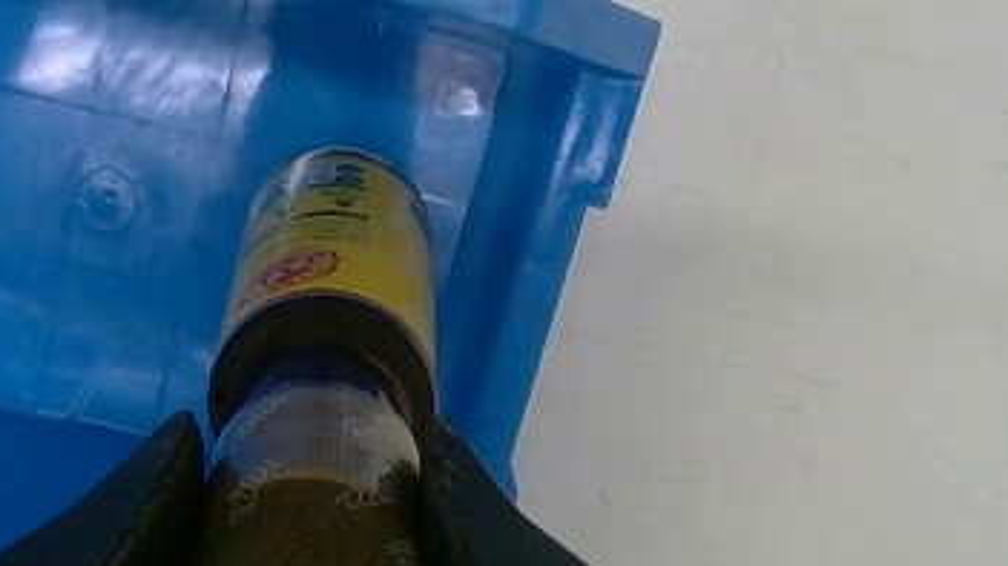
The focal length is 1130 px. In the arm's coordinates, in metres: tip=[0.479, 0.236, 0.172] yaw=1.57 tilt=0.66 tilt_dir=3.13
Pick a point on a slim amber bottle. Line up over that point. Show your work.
Slim amber bottle: at (328, 328)
Going straight down, the gripper lands at: (312, 440)
Gap right in the picture ~ 0.002 m
Gap up in the picture ~ 0.011 m
Picture right, in the arm's axes = (cos(yaw), sin(yaw)) = (cos(1.57), sin(1.57)) = (0.001, 1.000)
Picture up, in the arm's axes = (-sin(yaw), cos(yaw)) = (-1.000, 0.001)
Move = gap right * picture right + gap up * picture up = 0.002 * (0.001, 1.000) + 0.011 * (-1.000, 0.001) = (-0.011, 0.002) m
Target = tip + move = (0.479, 0.236) + (-0.011, 0.002) = (0.468, 0.238) m
Distance to move = sqrt((-0.011)**2 + 0.002**2) = 0.011 m
Lined up before moving (within 0.02 m)? 0.011 < 0.02, so yes
